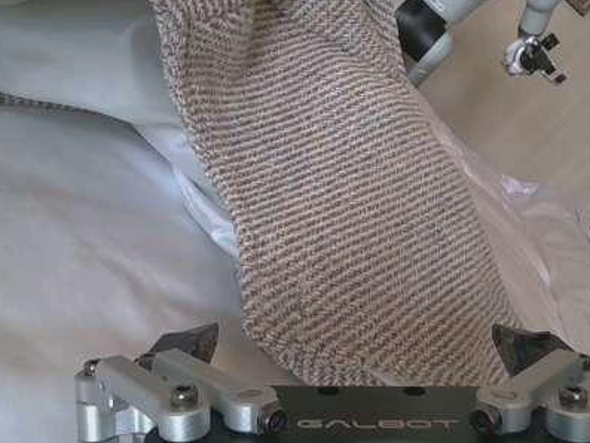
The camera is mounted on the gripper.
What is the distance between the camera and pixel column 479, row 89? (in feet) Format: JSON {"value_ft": 11.2}
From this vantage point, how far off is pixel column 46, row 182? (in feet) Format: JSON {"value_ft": 0.8}
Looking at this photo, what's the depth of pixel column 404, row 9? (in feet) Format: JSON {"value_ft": 5.9}
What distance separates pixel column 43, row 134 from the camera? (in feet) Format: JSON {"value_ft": 0.9}
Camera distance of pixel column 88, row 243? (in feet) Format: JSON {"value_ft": 0.8}
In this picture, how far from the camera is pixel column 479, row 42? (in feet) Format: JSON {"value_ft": 11.0}
